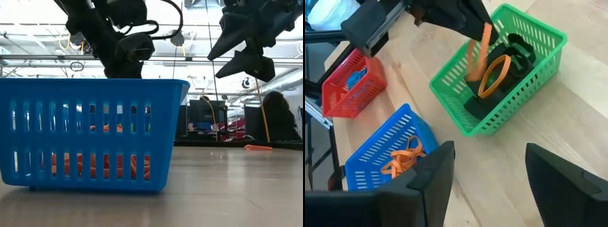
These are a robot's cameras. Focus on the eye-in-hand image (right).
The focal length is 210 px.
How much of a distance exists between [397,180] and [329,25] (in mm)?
2273

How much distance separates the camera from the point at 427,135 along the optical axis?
0.977ft

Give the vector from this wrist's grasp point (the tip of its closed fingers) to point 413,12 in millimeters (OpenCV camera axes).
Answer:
(-57, -109, 76)

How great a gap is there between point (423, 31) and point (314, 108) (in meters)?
0.339

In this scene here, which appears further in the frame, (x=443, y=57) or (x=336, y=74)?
(x=336, y=74)

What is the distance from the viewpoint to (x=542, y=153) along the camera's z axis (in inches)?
3.46

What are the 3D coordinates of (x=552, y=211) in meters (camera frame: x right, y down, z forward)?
(0.037, 0.038, 0.075)

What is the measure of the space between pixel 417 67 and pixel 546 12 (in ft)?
0.826

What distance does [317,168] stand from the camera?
2174 mm

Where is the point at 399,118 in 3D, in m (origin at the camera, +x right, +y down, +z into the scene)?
(-0.087, 0.008, 0.320)

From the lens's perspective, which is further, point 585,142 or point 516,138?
point 516,138

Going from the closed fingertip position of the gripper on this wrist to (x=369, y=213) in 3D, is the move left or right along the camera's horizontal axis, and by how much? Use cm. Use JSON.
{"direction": "left", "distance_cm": 3.4}

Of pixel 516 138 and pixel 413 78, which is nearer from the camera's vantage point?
pixel 516 138

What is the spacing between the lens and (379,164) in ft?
1.211

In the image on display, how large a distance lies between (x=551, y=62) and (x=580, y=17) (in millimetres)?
104

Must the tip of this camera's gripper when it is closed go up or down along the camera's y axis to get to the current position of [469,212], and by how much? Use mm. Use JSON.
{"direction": "down", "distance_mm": 106}

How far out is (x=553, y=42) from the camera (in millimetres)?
222

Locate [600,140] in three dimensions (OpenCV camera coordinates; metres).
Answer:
(0.150, 0.028, 0.201)

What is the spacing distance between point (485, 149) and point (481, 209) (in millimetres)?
75

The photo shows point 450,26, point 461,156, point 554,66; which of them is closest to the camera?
point 450,26

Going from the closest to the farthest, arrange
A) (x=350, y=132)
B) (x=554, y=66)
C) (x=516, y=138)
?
1. (x=554, y=66)
2. (x=516, y=138)
3. (x=350, y=132)

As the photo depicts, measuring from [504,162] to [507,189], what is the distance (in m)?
0.032

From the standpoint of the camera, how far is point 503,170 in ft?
0.820

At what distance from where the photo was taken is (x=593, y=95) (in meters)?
0.219

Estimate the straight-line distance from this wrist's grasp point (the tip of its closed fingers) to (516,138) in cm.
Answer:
15.8

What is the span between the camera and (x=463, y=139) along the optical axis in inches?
11.80

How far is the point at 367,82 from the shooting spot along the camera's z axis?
422 millimetres
